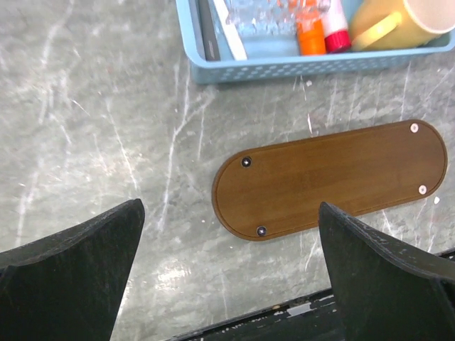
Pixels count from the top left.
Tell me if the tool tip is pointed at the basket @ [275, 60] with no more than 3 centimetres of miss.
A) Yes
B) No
B
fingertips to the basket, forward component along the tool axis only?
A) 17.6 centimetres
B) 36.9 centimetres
A
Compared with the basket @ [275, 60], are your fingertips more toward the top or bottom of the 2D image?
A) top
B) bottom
B
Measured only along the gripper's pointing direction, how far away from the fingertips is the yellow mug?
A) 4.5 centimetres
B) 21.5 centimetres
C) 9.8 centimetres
B
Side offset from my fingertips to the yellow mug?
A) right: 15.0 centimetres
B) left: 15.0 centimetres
A
